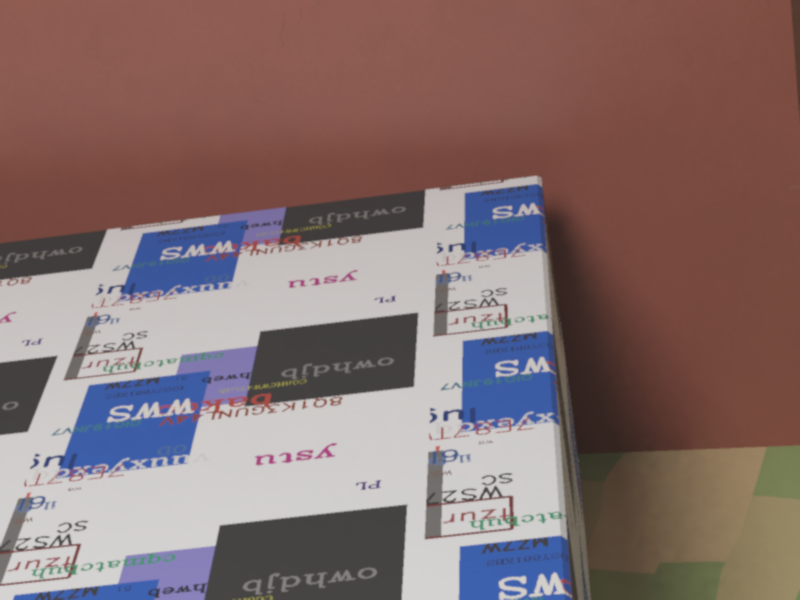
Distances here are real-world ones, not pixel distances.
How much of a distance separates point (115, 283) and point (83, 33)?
0.059 m

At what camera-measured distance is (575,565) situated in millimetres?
306

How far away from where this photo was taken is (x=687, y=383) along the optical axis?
420mm

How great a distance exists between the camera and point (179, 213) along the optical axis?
423 mm

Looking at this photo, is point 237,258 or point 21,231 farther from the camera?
point 21,231

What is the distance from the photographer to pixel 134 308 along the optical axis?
0.367 m

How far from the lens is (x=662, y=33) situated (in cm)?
38.9

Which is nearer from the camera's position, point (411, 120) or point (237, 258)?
point (237, 258)

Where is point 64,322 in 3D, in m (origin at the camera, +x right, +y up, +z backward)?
(-0.058, -0.004, -0.366)

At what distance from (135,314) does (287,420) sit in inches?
2.14

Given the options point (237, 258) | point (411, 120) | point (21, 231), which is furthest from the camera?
point (21, 231)

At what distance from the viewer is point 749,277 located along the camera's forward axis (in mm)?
407

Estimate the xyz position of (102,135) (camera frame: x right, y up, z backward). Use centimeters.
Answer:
(-5.9, 3.3, -41.8)

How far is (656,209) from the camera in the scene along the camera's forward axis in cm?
40.4

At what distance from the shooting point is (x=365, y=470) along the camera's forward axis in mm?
304

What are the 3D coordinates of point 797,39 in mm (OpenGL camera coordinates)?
(76, 50, -406)

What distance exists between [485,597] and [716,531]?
0.450ft

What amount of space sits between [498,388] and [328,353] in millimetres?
33

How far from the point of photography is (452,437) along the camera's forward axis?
0.309m

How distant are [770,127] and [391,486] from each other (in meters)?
0.131

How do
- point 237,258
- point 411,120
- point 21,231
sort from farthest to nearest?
point 21,231, point 411,120, point 237,258

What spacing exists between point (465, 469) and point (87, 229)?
15.2cm
